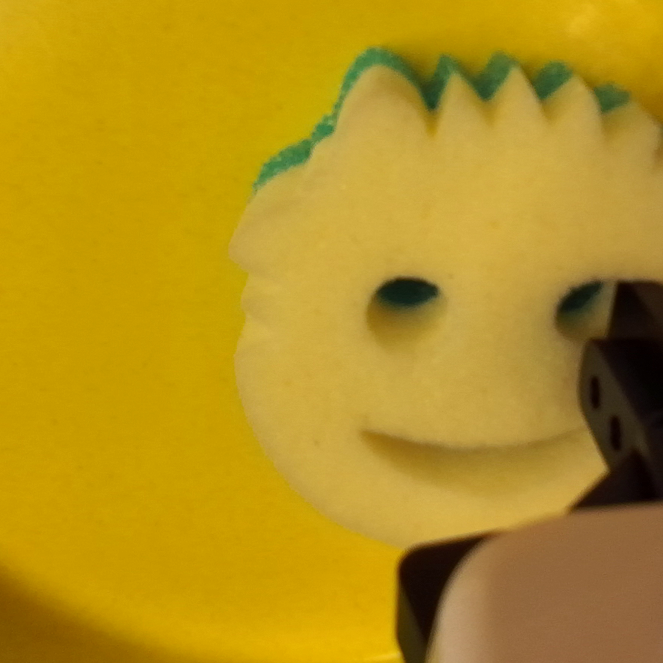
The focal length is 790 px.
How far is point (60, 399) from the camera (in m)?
0.203
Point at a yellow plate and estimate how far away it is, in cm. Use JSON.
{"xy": [0, 114], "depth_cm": 16.6}
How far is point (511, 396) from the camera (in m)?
0.158
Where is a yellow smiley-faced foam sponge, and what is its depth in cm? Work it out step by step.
Location: (483, 193)
Edges: (313, 505), (585, 84)
Span in the image = √((585 - 313)² + (505 - 84)²) = 501 px
Real span ≈ 9.7 cm
Depth = focal length · real span / span in the image = 790 · 9.7 / 501 = 15.3 cm
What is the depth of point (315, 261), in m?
0.145
